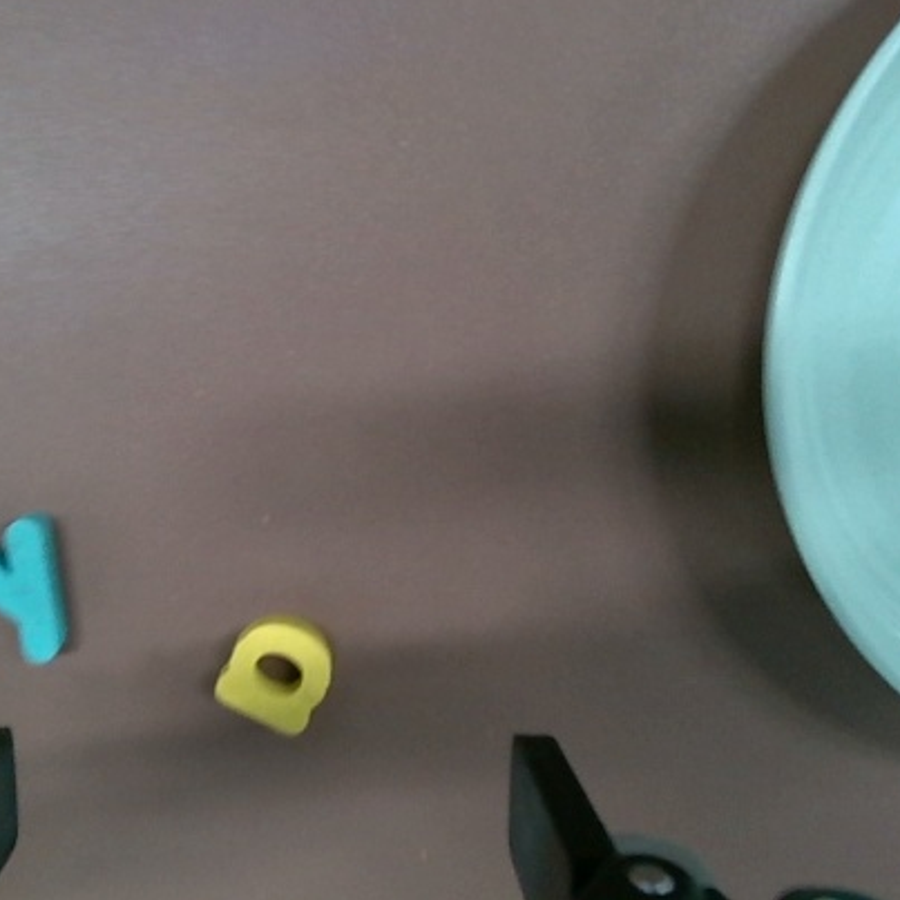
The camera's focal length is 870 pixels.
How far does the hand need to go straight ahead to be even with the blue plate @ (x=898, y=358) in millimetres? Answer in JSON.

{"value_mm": 37}

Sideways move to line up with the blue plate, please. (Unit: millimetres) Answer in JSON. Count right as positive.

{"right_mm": 140}

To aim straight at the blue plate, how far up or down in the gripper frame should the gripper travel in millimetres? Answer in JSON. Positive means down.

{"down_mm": -74}

